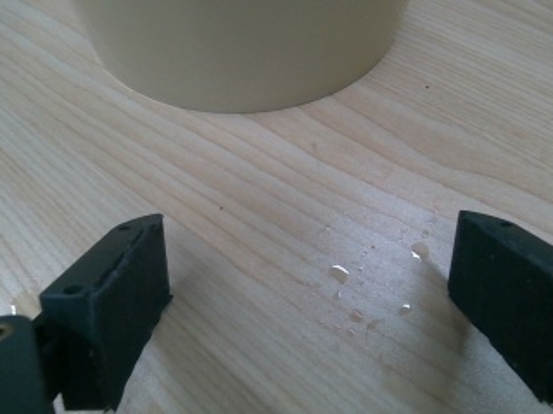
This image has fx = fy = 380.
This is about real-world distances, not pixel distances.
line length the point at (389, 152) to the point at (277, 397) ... 8.2 centimeters
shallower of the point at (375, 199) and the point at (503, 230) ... the point at (503, 230)
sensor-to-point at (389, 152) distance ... 12.6 centimeters
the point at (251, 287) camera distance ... 10.3 centimeters
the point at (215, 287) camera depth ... 10.3 centimeters
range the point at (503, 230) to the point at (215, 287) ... 7.1 centimeters
